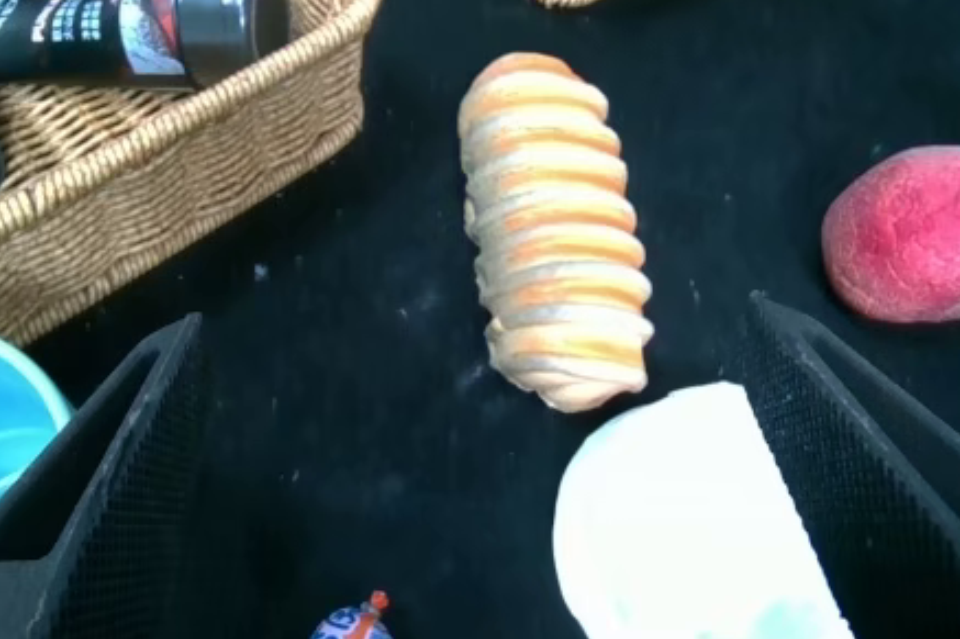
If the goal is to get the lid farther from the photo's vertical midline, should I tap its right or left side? left
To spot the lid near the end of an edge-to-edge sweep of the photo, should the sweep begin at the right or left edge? left
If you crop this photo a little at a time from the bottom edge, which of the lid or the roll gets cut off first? the lid
